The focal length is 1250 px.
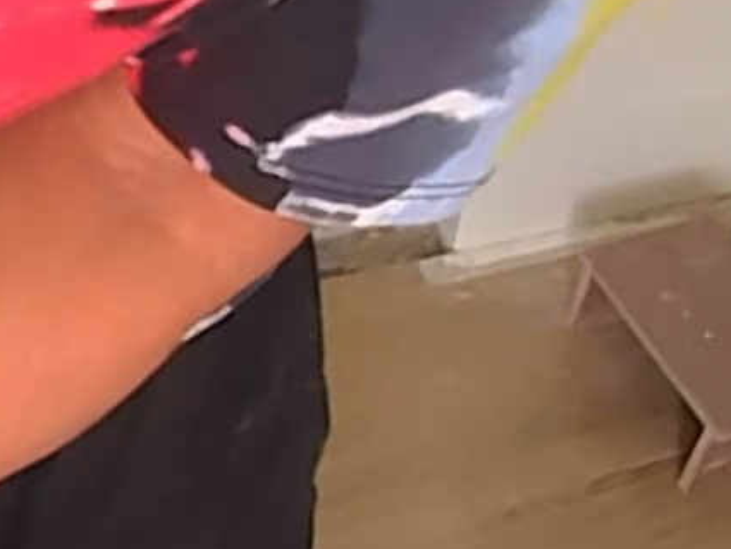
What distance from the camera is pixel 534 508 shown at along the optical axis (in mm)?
1344

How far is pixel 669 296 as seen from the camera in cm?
141.6

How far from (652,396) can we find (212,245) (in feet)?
4.02

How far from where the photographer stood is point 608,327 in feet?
4.72

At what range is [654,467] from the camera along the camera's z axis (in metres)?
1.41

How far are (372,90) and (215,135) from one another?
0.129 ft

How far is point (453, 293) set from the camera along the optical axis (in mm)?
1560

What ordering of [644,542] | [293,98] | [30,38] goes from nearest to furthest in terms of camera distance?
1. [30,38]
2. [293,98]
3. [644,542]

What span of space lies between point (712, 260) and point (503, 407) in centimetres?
28.9

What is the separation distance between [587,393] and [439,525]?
0.23 metres

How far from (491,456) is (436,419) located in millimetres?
97

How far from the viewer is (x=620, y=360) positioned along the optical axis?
1512 mm

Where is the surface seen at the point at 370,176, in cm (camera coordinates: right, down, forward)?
(0.1, -2.4, 30.6)

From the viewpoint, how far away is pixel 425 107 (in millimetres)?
294

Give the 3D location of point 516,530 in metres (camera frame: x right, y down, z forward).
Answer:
(0.159, 0.270, 1.328)

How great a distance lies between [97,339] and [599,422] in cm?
122.4

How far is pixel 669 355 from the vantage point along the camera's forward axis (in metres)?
1.37

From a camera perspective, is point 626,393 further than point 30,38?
Yes

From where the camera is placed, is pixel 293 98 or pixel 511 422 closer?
pixel 293 98

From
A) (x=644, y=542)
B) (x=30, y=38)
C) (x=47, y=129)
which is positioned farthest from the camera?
(x=644, y=542)

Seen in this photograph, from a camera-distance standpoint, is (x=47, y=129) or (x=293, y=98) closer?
(x=293, y=98)

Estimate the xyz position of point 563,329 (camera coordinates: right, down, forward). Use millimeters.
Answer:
(230, 64, 1470)

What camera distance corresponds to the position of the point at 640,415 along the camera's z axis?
1462mm
